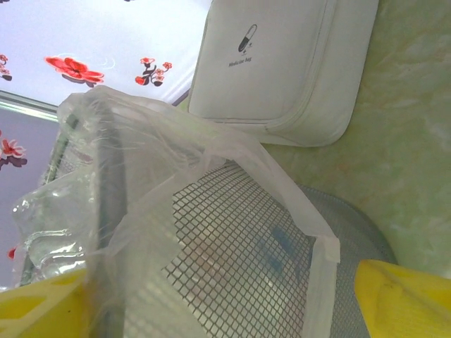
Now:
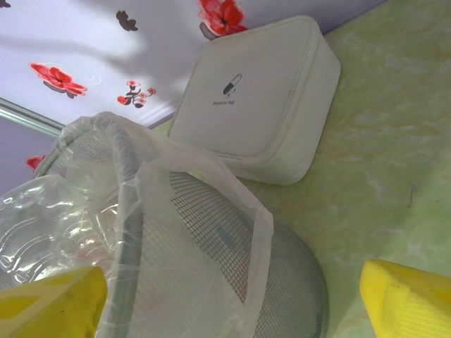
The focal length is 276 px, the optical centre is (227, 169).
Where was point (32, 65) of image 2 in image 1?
[47, 60]
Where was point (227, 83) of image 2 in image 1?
[242, 38]
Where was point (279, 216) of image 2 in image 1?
[319, 182]
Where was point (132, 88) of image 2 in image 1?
[147, 66]
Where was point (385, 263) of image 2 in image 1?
on the gripper
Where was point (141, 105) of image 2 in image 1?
[160, 82]
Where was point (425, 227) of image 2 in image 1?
out of view
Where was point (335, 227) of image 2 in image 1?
[388, 188]
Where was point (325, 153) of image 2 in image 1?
[368, 101]
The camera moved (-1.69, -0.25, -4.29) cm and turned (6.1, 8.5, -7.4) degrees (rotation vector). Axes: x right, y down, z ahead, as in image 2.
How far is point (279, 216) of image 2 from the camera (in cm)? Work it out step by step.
Same point in image 1: (319, 182)
Lens distortion: small
Corrected for the turn = (319, 182) rotated by (-6.1, -8.5, 7.4) degrees = (272, 220)
Disparity in x = 272 − 279 = -7 px, too small to triangulate
Depth by eye ≈ 40.1 cm
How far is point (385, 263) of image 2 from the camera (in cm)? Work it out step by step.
Same point in image 1: it moves with the camera, so can't triangulate
Depth by eye ≈ 8.5 cm
